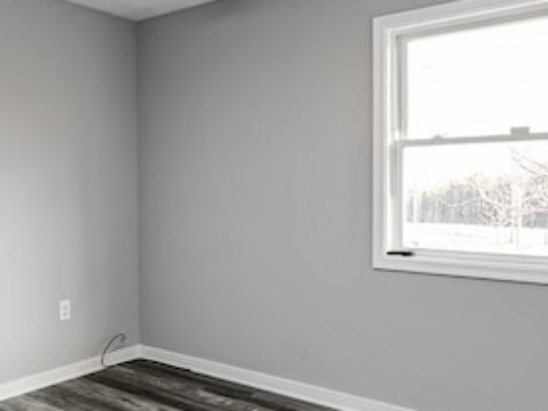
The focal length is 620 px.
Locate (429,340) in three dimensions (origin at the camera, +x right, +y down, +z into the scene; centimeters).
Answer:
(77, 68, 338)

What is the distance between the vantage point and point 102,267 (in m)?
4.26

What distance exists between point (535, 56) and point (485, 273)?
106 centimetres

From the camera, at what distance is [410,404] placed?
3445 mm

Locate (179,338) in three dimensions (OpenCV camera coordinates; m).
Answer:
(-0.68, 0.93, 4.36)

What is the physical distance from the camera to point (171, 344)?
4.40 metres

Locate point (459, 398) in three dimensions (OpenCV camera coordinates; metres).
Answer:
(0.89, 0.95, 3.30)

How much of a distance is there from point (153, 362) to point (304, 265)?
4.70 ft

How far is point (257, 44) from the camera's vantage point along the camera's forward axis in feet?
12.8

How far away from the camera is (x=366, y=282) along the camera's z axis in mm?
3563

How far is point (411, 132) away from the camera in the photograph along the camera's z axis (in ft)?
11.5

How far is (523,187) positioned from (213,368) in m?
2.20

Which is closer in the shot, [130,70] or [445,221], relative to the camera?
[445,221]

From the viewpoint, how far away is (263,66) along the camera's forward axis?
12.7 ft

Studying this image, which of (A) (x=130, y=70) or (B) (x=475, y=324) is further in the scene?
(A) (x=130, y=70)

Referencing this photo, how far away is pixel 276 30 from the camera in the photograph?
12.5ft

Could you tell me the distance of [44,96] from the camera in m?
3.80

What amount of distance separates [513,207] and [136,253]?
2.55 metres

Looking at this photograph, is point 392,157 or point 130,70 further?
point 130,70

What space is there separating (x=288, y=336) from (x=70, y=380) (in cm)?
144

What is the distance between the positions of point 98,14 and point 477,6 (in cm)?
245
